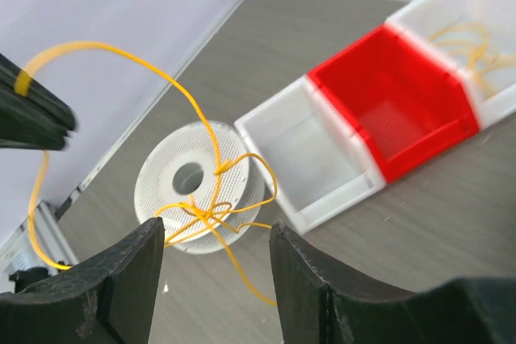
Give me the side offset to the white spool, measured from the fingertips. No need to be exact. 7 centimeters to the left.
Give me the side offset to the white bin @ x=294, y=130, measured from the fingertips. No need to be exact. 12 centimeters to the right.
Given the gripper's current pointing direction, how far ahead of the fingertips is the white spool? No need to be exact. 27 centimeters.
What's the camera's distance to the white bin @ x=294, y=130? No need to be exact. 52 centimeters.
